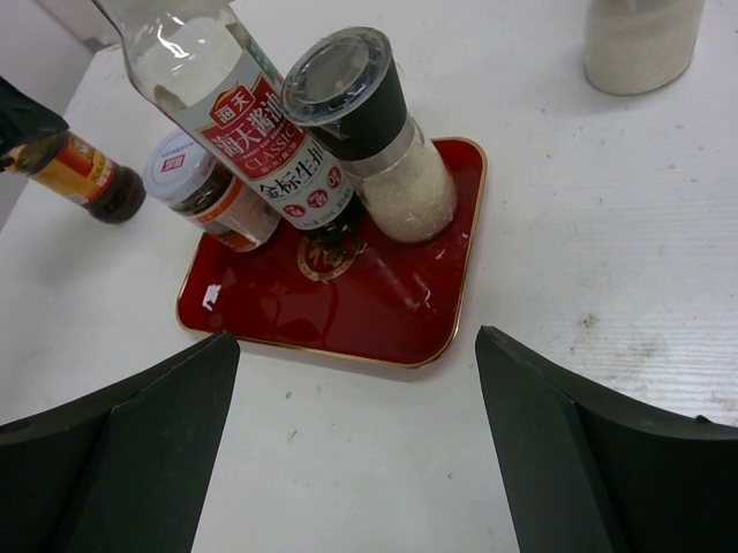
the surface at (268, 175) to the surface at (507, 167) dist: 17 centimetres
the surface at (437, 457) to the surface at (96, 226) dist: 46 centimetres
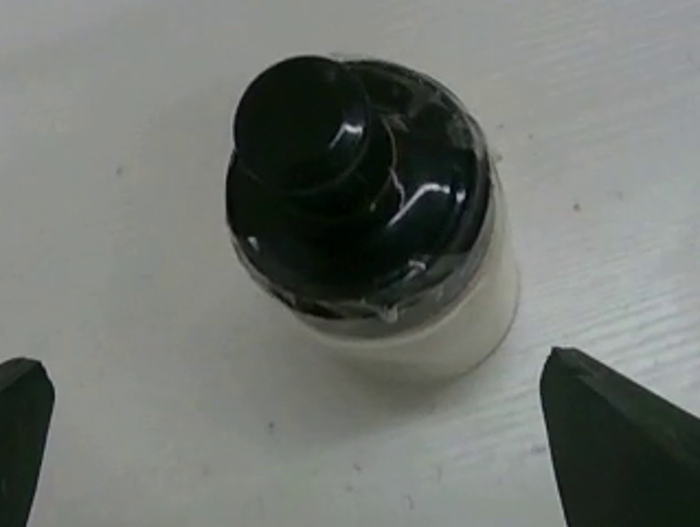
the surface at (512, 60) to the surface at (156, 102) dist: 13 centimetres
the surface at (696, 196) to the surface at (615, 3) dist: 7 centimetres
